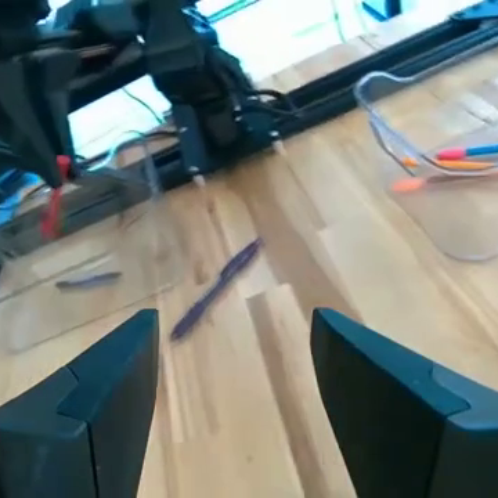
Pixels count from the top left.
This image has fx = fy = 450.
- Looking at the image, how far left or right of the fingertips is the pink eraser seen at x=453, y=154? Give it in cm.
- I'd say 24.0 centimetres right.
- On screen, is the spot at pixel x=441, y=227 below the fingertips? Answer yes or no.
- No.
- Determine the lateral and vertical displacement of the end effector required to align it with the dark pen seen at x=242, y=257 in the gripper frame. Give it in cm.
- It's 3.4 centimetres right and 11.2 centimetres down.
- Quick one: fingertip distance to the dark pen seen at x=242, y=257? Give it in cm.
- Approximately 34.8 centimetres.
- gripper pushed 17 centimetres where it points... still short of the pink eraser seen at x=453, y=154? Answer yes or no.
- yes
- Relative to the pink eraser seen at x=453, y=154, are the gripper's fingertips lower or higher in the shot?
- In the shot, the gripper's fingertips appear lower than the pink eraser seen at x=453, y=154.
